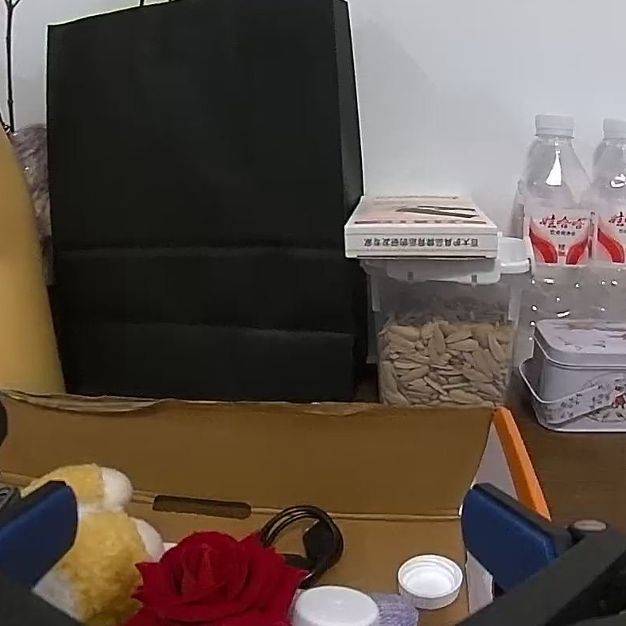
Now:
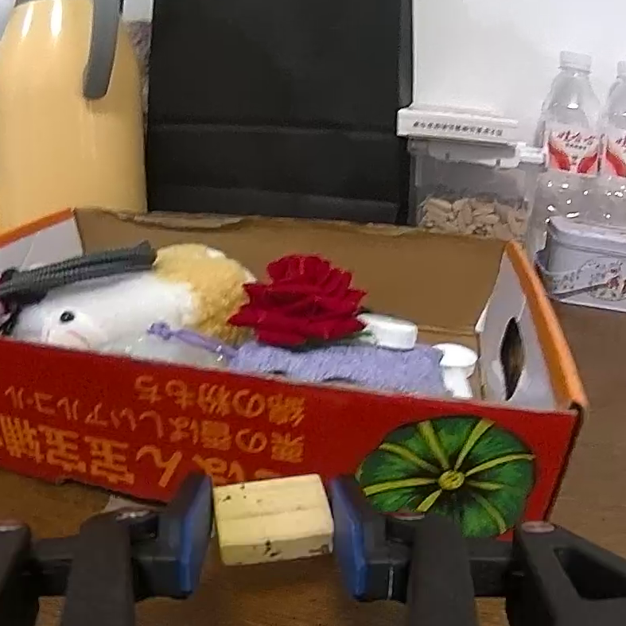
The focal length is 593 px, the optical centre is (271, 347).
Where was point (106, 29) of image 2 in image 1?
out of view
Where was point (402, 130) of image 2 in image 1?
[352, 250]
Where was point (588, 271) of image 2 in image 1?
[589, 394]
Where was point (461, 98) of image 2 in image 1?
[422, 182]
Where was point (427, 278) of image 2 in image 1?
[394, 460]
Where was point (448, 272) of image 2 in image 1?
[420, 452]
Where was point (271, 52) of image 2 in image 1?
[186, 155]
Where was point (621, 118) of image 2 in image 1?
[613, 189]
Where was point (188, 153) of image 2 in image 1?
[102, 285]
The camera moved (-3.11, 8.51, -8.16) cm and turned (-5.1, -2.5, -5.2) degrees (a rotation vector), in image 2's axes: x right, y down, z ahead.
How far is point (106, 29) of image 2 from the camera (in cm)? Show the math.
In image 1: out of view, so can't triangulate
Depth by eye ~ 38.6 cm
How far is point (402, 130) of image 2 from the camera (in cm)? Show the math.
In image 1: (352, 250)
Lens distortion: too large to triangulate
Depth by eye ~ 44.0 cm
